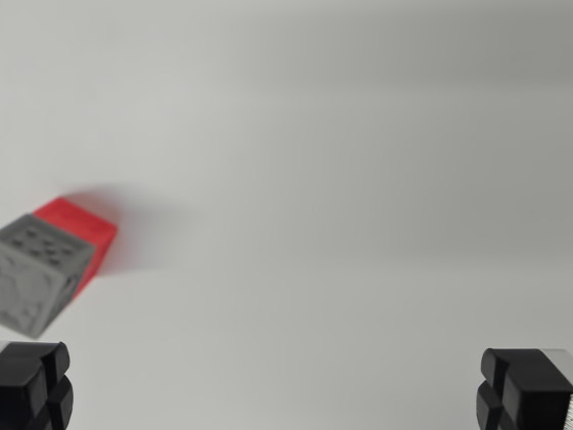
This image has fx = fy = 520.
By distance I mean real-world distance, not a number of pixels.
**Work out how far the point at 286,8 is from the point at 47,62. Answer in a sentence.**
The distance is about 18.7cm.

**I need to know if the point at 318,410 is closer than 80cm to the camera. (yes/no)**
yes

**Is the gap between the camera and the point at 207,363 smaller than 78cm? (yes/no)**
yes

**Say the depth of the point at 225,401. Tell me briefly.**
Around 48.2cm.

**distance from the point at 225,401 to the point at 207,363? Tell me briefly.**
Around 4.3cm.

